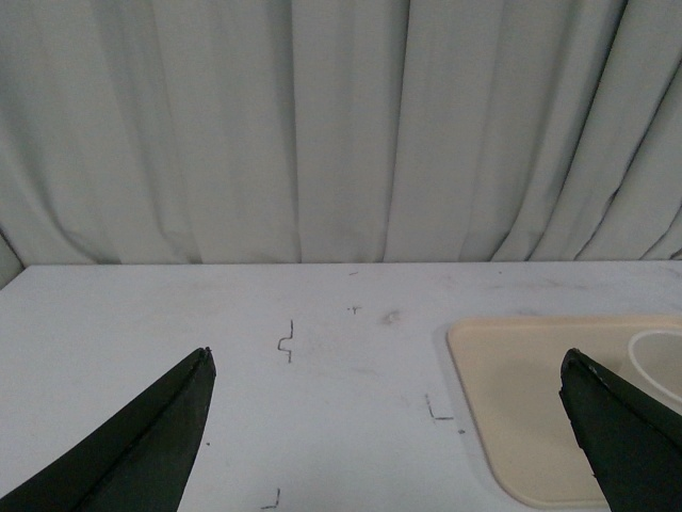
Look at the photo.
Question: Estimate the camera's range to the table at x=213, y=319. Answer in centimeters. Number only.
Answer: 51.3

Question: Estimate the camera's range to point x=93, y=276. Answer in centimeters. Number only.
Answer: 59.3

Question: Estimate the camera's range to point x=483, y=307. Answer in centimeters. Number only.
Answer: 53.5

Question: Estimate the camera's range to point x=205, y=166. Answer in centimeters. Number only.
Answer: 50.3

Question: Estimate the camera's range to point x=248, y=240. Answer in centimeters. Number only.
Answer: 57.9

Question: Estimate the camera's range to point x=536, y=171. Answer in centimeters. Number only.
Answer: 52.7

